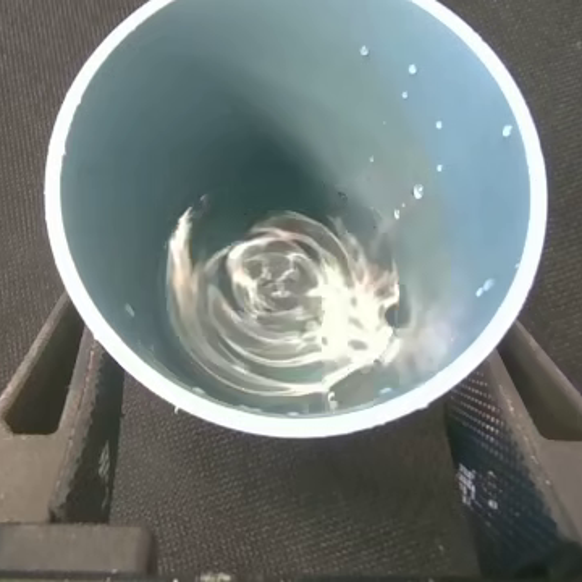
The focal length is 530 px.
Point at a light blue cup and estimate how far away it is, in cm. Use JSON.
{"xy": [249, 102], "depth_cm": 12.2}
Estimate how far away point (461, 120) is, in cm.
9.7
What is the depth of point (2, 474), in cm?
7.7
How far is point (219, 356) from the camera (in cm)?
15.3
